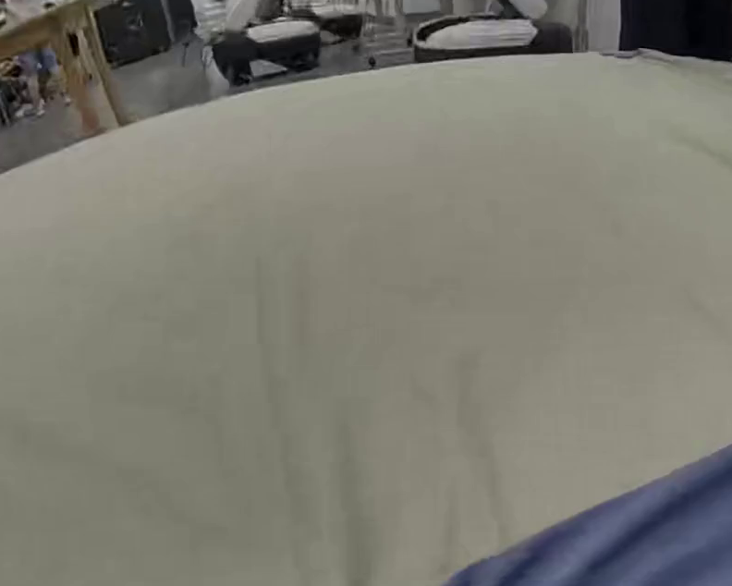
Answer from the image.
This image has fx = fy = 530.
estimated depth of the point at x=326, y=246 - 30.5 cm
far object the point at x=291, y=305 vs the point at x=279, y=32 - the point at x=279, y=32
the point at x=661, y=383 depth (from camera) - 18.2 cm
the point at x=572, y=443 depth value - 16.5 cm
foreground pick, the point at x=688, y=217 vs the point at x=457, y=460 - the point at x=457, y=460
the point at x=688, y=217–the point at x=572, y=443 distance - 21.5 cm
Euclidean distance the point at x=291, y=305 to the point at x=326, y=246 - 5.9 cm
